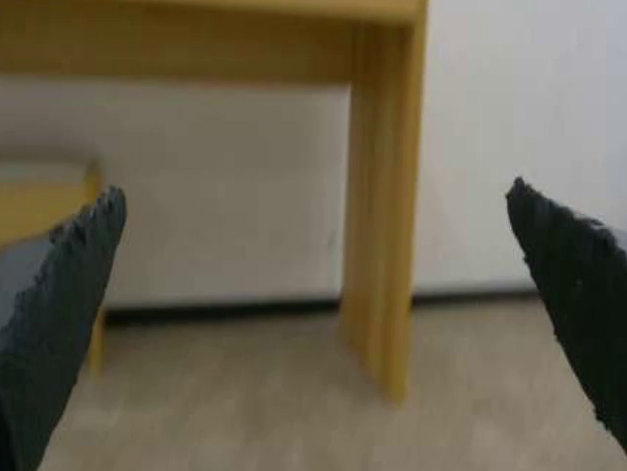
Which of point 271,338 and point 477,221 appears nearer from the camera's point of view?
point 271,338

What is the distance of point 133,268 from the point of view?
1.40 m

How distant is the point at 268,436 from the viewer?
1.03m

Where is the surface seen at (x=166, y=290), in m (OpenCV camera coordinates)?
(-0.450, 0.126, 1.431)

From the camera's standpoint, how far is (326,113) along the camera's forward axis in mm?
1496

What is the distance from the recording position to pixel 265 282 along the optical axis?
4.961 ft

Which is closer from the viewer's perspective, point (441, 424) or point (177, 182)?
point (441, 424)

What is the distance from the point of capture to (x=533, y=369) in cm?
136.1

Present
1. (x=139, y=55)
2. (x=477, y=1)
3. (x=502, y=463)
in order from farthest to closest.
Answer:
1. (x=477, y=1)
2. (x=139, y=55)
3. (x=502, y=463)

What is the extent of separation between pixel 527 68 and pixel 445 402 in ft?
3.05

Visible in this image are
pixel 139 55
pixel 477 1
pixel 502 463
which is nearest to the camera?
pixel 502 463

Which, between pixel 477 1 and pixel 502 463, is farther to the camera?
pixel 477 1

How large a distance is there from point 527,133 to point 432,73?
396 mm

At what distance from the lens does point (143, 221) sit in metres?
1.38

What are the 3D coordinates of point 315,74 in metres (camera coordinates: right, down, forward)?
(0.006, -0.349, 1.354)

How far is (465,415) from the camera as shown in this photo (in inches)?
45.50

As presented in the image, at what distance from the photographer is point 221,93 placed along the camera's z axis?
4.574 feet

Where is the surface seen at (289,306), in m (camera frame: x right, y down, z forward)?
(-0.079, 0.170, 1.546)

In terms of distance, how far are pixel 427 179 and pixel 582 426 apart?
2.255 feet

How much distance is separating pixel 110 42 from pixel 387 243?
812mm

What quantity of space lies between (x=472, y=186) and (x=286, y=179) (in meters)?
0.64

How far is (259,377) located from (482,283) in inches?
35.34

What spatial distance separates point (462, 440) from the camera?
107.0 centimetres
